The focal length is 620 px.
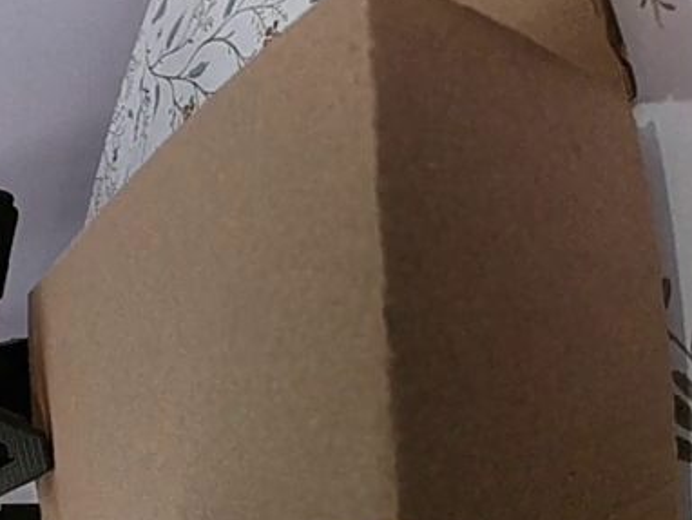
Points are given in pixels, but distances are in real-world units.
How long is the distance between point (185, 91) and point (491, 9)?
231 mm

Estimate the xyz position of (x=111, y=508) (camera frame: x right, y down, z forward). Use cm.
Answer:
(-6.0, 6.1, 13.9)

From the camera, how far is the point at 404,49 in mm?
71

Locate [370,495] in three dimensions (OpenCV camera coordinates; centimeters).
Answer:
(0.2, 2.5, 6.2)

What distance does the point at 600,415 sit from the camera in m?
0.079

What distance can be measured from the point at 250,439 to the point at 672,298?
0.075 metres

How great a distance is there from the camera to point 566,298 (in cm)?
7.9

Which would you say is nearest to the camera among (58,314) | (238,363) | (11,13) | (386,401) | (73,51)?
(386,401)

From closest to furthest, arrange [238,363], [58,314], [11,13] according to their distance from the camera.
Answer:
1. [238,363]
2. [58,314]
3. [11,13]

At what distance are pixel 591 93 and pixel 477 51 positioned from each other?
28mm

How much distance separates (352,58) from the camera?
0.232 feet

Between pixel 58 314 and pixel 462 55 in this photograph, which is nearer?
pixel 462 55

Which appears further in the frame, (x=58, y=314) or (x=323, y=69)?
(x=58, y=314)

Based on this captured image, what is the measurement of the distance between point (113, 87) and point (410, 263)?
53.0 cm

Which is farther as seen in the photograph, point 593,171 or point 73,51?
point 73,51

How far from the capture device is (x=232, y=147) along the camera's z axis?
0.306 feet

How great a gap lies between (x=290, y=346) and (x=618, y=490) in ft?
0.167

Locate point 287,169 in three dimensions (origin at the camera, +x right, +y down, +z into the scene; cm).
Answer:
(-0.8, -1.2, 8.0)

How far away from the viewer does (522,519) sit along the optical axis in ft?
0.220

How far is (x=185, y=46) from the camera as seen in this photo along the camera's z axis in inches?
13.59

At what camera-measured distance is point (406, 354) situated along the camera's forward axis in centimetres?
6.3

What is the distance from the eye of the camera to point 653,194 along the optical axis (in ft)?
0.342
